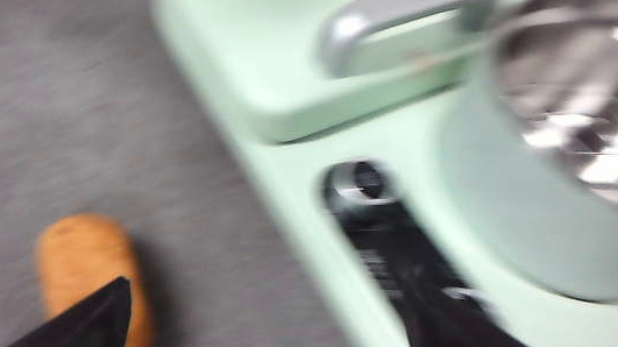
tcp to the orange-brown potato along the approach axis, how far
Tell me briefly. It's 5.5 inches.
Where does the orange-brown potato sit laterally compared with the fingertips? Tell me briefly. It's 3.8 inches left.
